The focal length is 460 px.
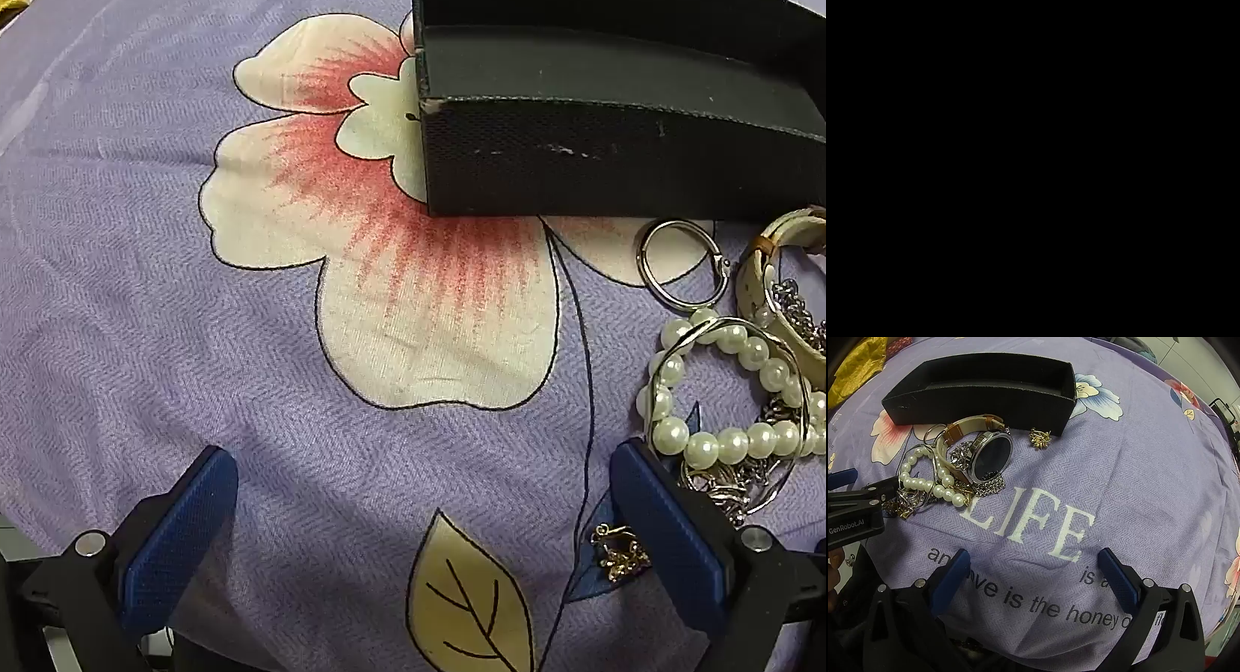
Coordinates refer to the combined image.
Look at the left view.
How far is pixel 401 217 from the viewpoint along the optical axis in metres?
0.124

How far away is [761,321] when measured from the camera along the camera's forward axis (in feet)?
0.331

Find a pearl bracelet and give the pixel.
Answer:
(740, 393)

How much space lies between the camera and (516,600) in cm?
9.6

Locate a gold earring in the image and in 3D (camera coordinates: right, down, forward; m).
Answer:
(621,550), at (0.052, 0.055, 0.099)

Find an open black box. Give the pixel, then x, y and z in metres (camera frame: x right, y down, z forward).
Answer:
(651,109), at (0.051, -0.048, 0.080)

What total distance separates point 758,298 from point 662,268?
0.031 meters

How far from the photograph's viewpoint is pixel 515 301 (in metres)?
0.117

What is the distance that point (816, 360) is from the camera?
91 mm

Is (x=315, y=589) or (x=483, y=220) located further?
(x=483, y=220)

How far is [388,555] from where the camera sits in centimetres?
10.0

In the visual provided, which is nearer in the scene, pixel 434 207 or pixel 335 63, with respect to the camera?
pixel 434 207

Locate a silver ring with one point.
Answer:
[680,262]

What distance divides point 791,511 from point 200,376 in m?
0.177

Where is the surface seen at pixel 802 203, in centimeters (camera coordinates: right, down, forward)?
(12.8, -4.2, 10.5)

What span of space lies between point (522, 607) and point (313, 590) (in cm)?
5.1

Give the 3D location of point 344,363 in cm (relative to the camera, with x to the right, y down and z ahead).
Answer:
(-1.7, 0.7, 11.4)

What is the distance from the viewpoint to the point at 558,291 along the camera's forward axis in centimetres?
11.7

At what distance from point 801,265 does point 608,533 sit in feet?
0.372

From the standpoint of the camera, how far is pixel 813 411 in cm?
9.3
